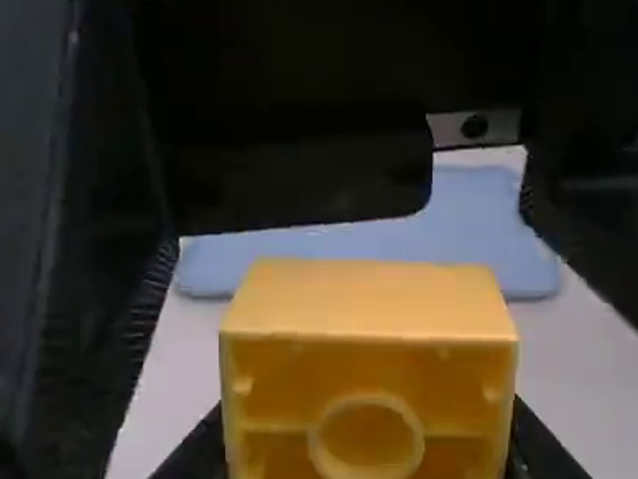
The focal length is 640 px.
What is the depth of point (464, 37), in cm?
11.9
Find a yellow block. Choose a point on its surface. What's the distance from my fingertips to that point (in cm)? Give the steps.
Where the fingertips would meet: at (367, 422), depth ~ 9.5 cm
Yellow block: at (369, 323), depth ~ 7.5 cm
Ahead = object depth - fingertip depth = 7.5 - 9.5 = -2.0 cm
Right of the fingertips ~ 0.0 cm
Down from the fingertips ~ -1.9 cm
Total distance = sqrt(ahead**2 + right**2 + down**2) = sqrt((-2.0)**2 + 0.0**2 + (-1.9)**2) = 2.8 cm
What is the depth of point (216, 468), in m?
0.07
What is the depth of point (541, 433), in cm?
7.6
